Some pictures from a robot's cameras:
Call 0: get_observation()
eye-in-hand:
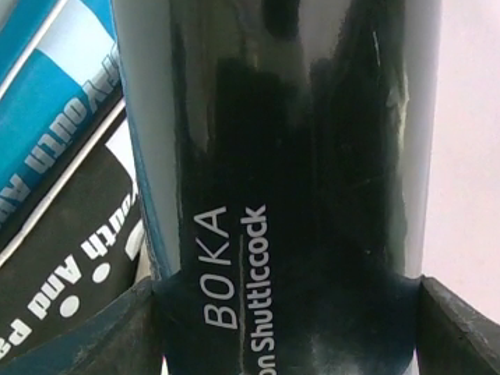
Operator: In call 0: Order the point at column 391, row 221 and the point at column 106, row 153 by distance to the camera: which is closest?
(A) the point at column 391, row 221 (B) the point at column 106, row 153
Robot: (A) the point at column 391, row 221
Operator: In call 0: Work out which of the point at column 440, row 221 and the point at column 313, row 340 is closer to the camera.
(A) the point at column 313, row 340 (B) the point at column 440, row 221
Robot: (A) the point at column 313, row 340
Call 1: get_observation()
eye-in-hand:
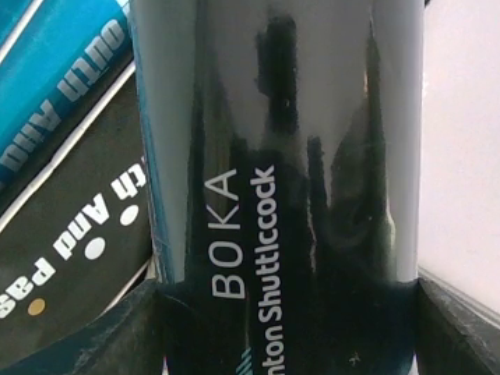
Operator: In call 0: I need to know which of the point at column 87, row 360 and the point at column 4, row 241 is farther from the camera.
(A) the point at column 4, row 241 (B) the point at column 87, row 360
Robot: (A) the point at column 4, row 241
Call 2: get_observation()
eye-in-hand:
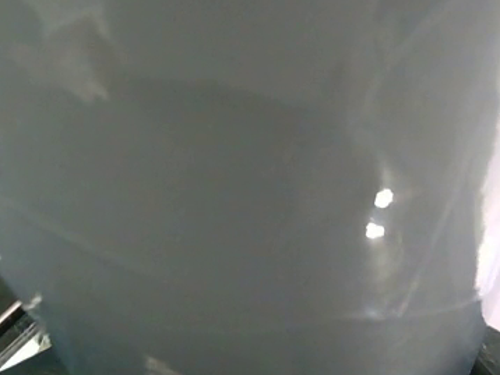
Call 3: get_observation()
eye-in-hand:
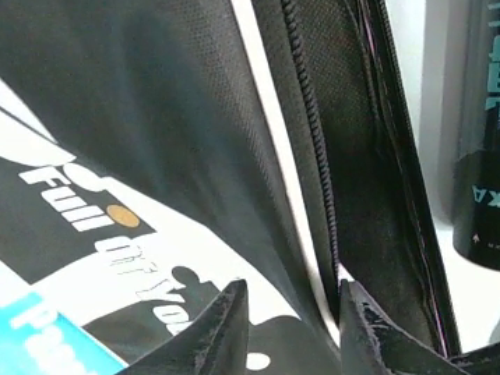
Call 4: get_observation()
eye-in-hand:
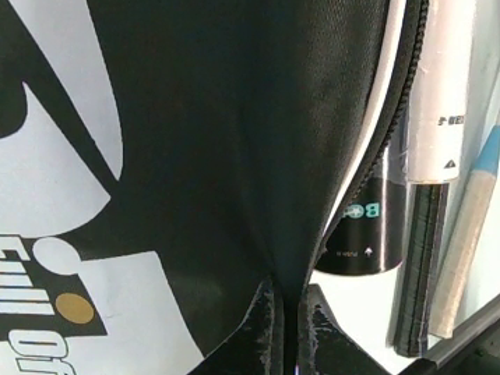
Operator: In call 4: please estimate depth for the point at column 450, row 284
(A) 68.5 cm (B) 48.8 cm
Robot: (B) 48.8 cm
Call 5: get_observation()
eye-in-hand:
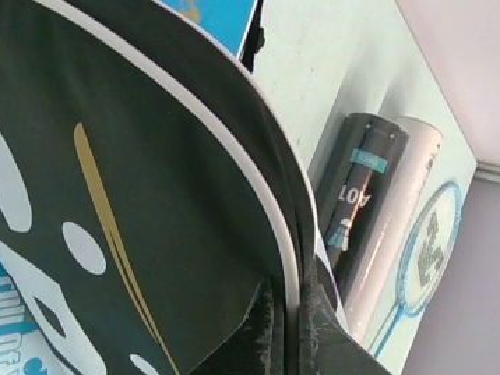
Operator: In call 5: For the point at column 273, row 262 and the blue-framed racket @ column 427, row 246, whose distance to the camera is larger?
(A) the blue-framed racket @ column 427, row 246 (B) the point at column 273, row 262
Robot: (A) the blue-framed racket @ column 427, row 246
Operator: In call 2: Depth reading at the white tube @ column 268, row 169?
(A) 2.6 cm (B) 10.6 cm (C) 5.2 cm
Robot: (C) 5.2 cm
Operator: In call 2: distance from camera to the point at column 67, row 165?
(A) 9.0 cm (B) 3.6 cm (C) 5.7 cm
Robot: (C) 5.7 cm
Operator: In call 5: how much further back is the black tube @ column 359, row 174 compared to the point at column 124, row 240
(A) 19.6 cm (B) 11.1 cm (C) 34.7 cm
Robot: (C) 34.7 cm
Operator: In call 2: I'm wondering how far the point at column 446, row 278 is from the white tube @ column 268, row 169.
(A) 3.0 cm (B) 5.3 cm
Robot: (A) 3.0 cm
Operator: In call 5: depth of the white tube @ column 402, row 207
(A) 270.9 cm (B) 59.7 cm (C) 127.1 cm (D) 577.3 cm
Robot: (B) 59.7 cm
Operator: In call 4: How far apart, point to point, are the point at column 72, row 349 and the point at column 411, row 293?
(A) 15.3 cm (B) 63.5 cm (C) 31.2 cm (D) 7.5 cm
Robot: (C) 31.2 cm
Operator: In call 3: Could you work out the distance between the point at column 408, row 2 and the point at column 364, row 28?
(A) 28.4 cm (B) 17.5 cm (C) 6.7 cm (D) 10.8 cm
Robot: (D) 10.8 cm
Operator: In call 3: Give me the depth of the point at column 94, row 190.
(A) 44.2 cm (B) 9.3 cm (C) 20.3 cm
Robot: (C) 20.3 cm
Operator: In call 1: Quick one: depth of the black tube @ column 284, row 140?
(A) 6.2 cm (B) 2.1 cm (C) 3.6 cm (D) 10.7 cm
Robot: (D) 10.7 cm
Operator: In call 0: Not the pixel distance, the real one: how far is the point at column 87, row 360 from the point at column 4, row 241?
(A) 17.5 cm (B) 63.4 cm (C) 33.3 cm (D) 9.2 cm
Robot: (A) 17.5 cm
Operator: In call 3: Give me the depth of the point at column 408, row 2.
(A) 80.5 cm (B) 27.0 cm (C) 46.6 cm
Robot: (B) 27.0 cm
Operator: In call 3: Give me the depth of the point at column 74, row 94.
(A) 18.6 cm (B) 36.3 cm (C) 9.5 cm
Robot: (A) 18.6 cm
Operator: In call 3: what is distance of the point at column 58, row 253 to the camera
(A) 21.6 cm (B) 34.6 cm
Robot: (A) 21.6 cm
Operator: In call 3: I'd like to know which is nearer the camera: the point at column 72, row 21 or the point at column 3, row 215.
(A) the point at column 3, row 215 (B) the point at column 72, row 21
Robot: (B) the point at column 72, row 21
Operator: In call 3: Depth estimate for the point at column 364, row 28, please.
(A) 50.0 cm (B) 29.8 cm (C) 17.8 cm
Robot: (C) 17.8 cm
